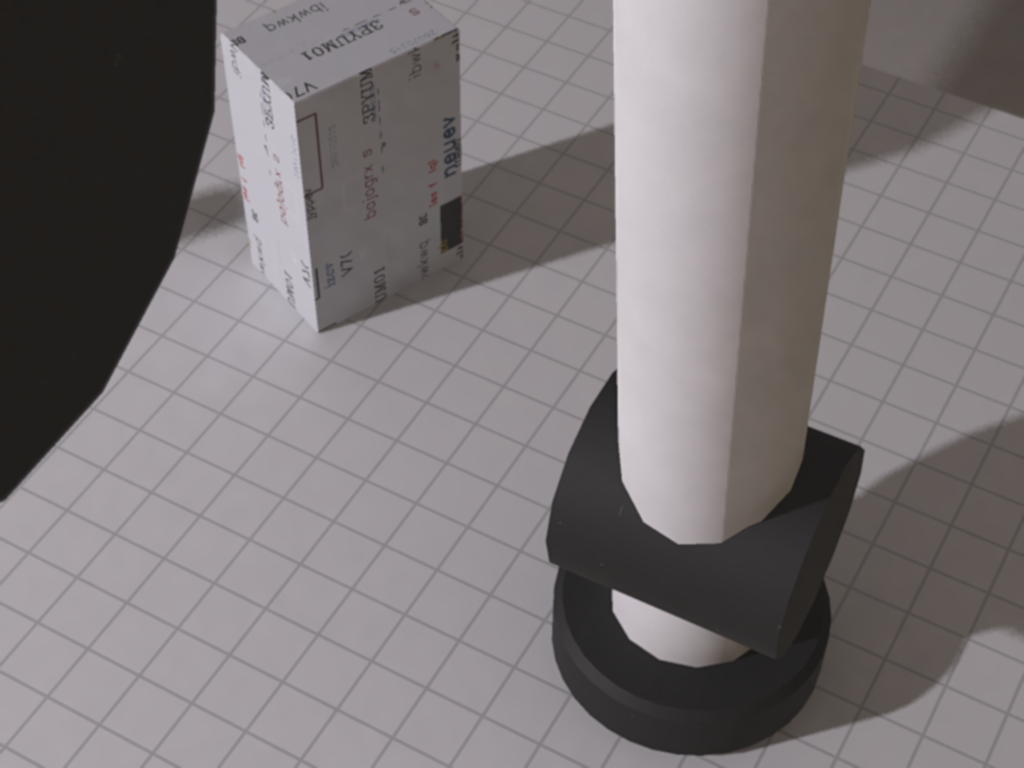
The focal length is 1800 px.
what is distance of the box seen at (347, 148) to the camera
87.4 cm
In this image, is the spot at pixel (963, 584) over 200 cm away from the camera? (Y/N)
N
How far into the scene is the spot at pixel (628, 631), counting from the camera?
78.3 cm
